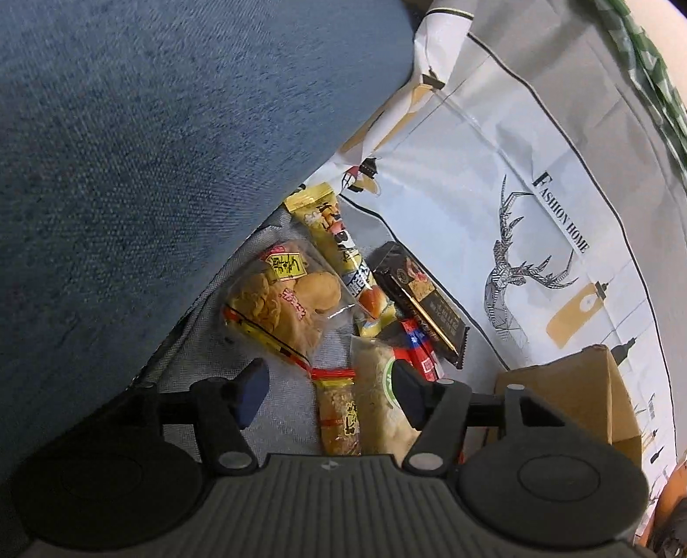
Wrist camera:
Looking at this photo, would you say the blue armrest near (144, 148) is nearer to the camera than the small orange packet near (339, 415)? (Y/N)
Y

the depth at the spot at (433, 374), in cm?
22.6 centimeters

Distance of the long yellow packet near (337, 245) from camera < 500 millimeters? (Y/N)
Y

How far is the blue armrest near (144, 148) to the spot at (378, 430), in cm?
18.8 centimeters

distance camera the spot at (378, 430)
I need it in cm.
18.4 centimeters

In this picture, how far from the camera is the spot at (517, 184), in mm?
372 millimeters

